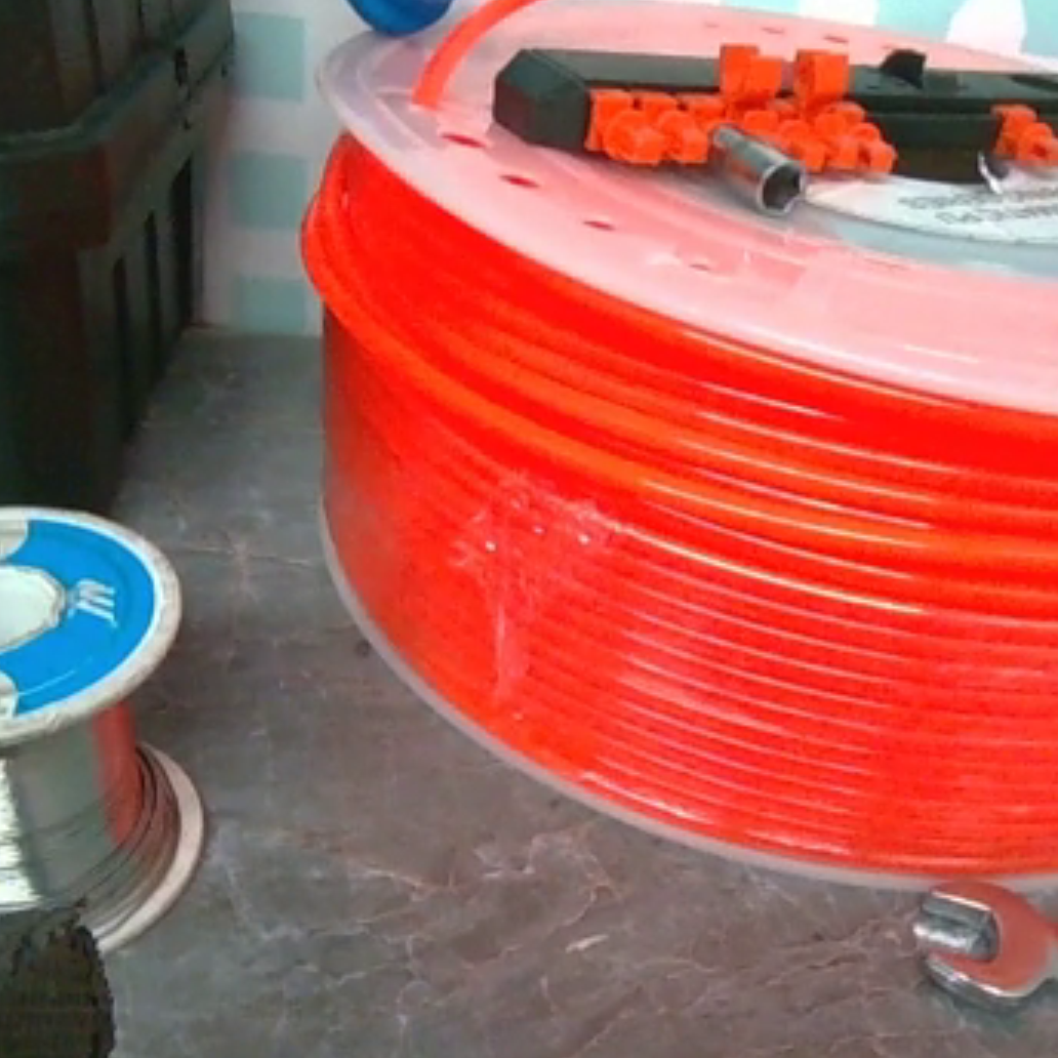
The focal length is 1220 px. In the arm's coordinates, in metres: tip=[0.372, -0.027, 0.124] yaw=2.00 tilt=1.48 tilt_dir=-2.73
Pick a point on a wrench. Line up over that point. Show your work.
Wrench: at (1034, 945)
Going straight down, the gripper lands: below the picture
Error right in the picture ≈ 0.104 m
Error up in the picture ≈ 0.111 m
Picture right, in the arm's axes = (cos(yaw), sin(yaw)) = (cos(2.00), sin(2.00)) = (-0.416, 0.909)
Picture up, in the arm's axes = (-sin(yaw), cos(yaw)) = (-0.909, -0.416)
Move = error right × picture right + error up × picture up = 0.104 × (-0.416, 0.909) + 0.111 × (-0.909, -0.416) = (-0.144, 0.048) m
New position = tip + move = (0.372, -0.027) + (-0.144, 0.048) = (0.228, 0.021) m
Length of the move = √((-0.144)² + 0.048²) = 0.152 m
Lined up already (within 0.02 m)? 0.152 ≥ 0.02, so no
